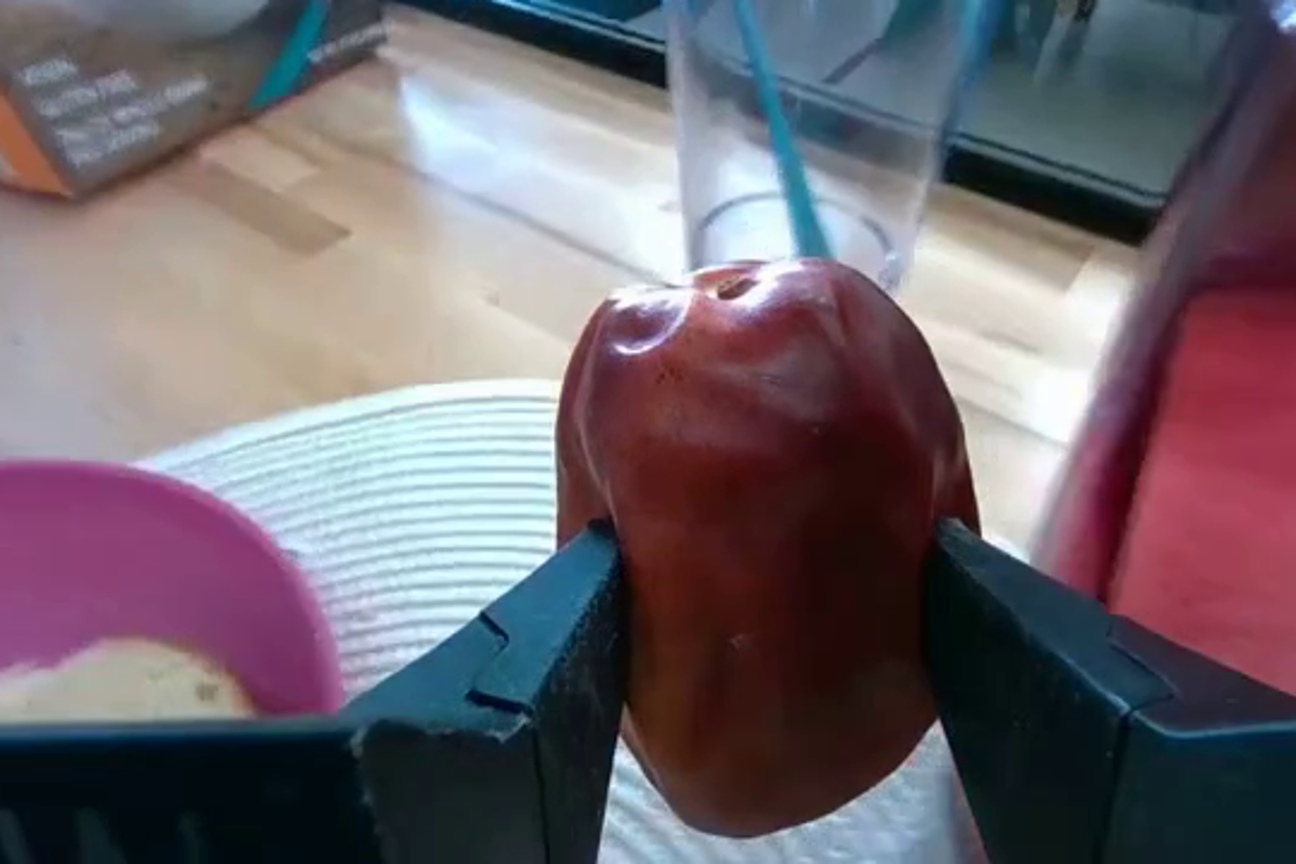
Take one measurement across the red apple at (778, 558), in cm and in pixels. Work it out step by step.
True size ≈ 7.3 cm
Edge pixels: (707, 272), (840, 805)
Apparent size = √((840 − 707)² + (805 − 272)²) = 549 px
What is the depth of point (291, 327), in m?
0.276
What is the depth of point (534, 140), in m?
0.375
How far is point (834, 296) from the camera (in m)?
0.098
